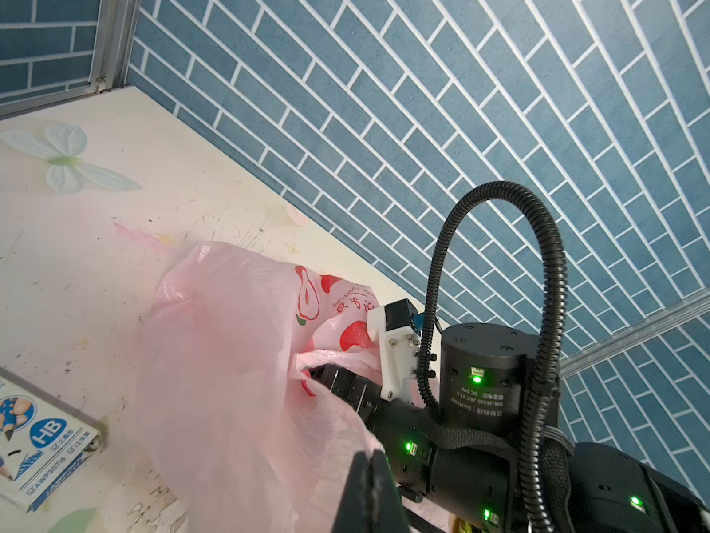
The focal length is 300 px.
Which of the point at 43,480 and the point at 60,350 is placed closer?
the point at 43,480

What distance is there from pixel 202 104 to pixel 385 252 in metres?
0.431

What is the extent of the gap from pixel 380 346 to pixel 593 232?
0.612 metres

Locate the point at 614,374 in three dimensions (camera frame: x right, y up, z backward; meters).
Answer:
(0.704, -0.273, -0.759)

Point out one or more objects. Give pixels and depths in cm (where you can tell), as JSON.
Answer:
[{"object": "plastic bag", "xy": [229, 350]}, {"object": "black motor housing", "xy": [482, 383], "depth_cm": 16.1}, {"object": "pencil box", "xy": [21, 443], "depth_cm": 19.9}]

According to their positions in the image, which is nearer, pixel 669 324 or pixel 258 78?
pixel 258 78

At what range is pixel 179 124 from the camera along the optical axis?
538mm

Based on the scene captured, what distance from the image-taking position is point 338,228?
0.663 meters

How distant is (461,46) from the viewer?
46.3cm

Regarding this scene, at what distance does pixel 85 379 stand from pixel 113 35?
49.2 cm

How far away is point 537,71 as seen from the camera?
467 millimetres

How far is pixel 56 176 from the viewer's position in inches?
13.55

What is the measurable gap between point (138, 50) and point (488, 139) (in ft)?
1.948

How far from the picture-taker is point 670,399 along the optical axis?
636 mm

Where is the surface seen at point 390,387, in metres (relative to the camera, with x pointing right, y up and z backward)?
(0.028, -0.089, -0.227)

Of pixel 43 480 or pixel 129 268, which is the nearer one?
pixel 43 480

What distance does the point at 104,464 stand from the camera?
22.6cm

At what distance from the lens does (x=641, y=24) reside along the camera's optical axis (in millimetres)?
420
